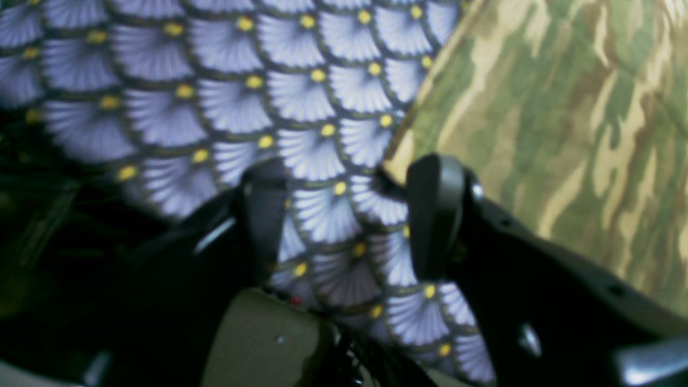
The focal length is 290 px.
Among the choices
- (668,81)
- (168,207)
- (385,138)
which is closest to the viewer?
(168,207)

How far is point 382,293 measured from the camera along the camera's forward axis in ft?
0.427

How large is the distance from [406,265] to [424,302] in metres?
0.019

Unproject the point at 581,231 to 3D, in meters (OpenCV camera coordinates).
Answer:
(0.127, 0.020, 0.159)

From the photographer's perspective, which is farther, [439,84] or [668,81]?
[668,81]

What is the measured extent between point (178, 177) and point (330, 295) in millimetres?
81

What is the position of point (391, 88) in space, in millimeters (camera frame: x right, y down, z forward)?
(21, -54, 146)

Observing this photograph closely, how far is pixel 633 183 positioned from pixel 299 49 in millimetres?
205

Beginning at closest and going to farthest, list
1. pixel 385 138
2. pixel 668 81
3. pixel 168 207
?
pixel 168 207 → pixel 385 138 → pixel 668 81

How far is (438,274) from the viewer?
9.2 cm

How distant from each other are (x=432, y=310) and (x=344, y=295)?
0.139ft

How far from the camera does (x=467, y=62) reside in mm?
154

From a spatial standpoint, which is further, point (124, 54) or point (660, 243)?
point (660, 243)

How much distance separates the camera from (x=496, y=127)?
0.155 meters

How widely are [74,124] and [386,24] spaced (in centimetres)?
14.5

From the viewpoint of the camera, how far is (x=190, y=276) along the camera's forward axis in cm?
6.6

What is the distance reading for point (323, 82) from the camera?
0.139 meters

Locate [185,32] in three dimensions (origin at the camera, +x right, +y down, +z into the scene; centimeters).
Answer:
(-7.2, -7.2, 12.7)

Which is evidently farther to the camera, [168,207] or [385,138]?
[385,138]

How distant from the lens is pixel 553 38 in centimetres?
16.6

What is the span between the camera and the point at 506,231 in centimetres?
7.0

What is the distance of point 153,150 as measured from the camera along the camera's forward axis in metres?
0.119
